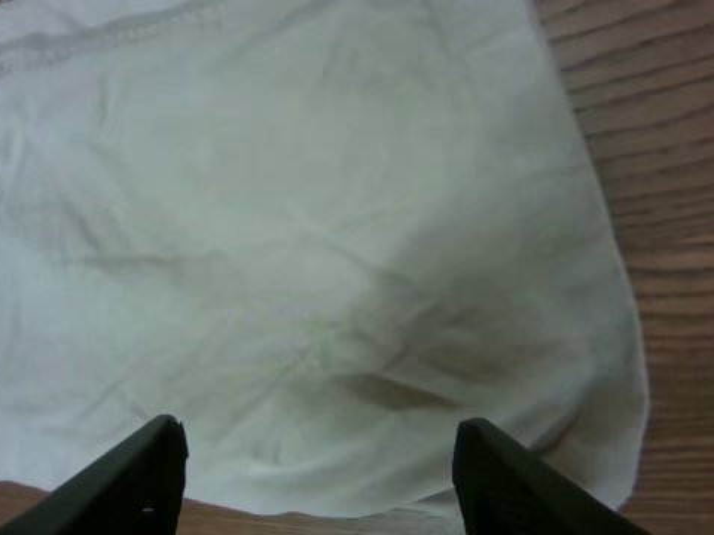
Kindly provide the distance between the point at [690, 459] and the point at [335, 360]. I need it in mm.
154 millimetres

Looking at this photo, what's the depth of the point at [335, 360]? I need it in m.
0.238 metres

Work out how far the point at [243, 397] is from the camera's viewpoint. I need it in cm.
25.2 centimetres

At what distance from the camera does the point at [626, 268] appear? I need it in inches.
8.1 inches

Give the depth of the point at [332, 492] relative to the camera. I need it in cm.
24.8 centimetres

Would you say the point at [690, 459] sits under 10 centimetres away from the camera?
no

